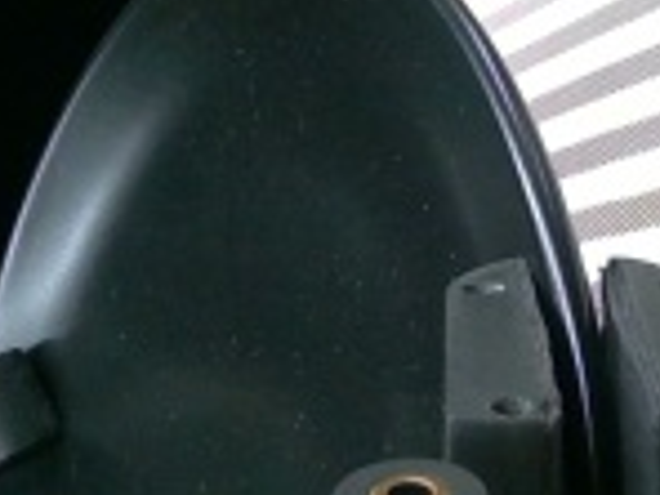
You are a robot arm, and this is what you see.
Which one's nearer, the spot at pixel column 82, row 260 or the spot at pixel column 416, row 144? The spot at pixel column 416, row 144.
Estimate the real-world distance between the spot at pixel column 292, row 421 and the spot at pixel column 555, row 327. Give it in cm. 9.4 cm.
In this image, which is closer: the spot at pixel column 60, row 283 or the spot at pixel column 416, row 305? The spot at pixel column 416, row 305.
Okay, the spot at pixel column 296, row 492 versus the spot at pixel column 555, row 327: which one's closer to the camera? The spot at pixel column 555, row 327.
Looking at this photo, what's the depth of the spot at pixel column 292, row 421 in cm? 18.0 cm.
